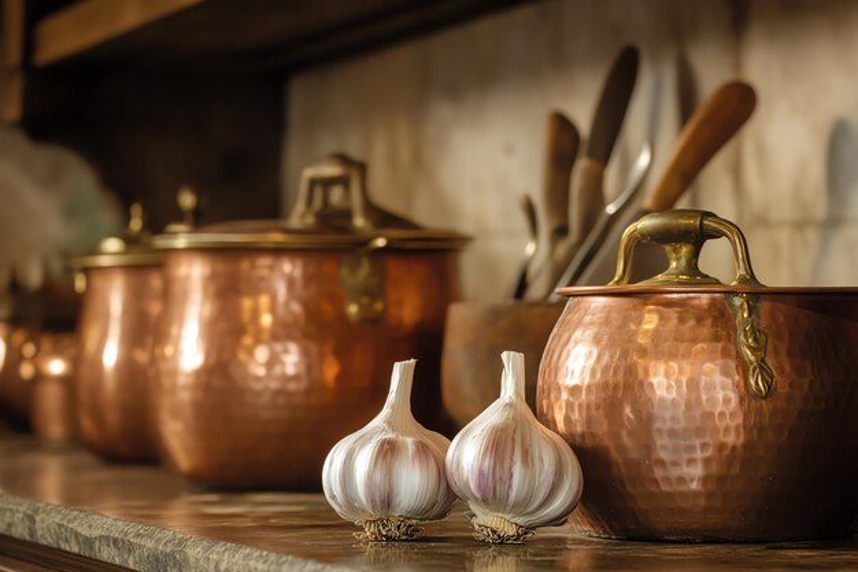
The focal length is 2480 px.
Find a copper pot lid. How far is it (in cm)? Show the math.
Position in the image: (324, 218)
Edge pixels: (154, 240), (463, 235)
Size in the image = sqrt((463 - 154)^2 + (240 - 235)^2) = 309 px
True size: about 18.8 cm
Depth = focal length * true size / size in the image = 2480 * 18.8 / 309 = 150.9 cm
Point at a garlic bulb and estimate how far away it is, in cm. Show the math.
Position in the image: (513, 467)
Edge pixels: (503, 353), (522, 541)
Size in the image = sqrt((522 - 503)^2 + (541 - 353)^2) = 189 px
True size: about 9.0 cm
Depth = focal length * true size / size in the image = 2480 * 9.0 / 189 = 118.1 cm
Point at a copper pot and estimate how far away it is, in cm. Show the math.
Position in the image: (295, 332)
Edge pixels: (166, 456), (410, 222)
Size in the image = sqrt((410 - 166)^2 + (456 - 222)^2) = 338 px
True size: about 20.1 cm
Depth = focal length * true size / size in the image = 2480 * 20.1 / 338 = 147.5 cm
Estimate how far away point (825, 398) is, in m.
1.190
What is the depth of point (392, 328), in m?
1.493
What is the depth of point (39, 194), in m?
2.061
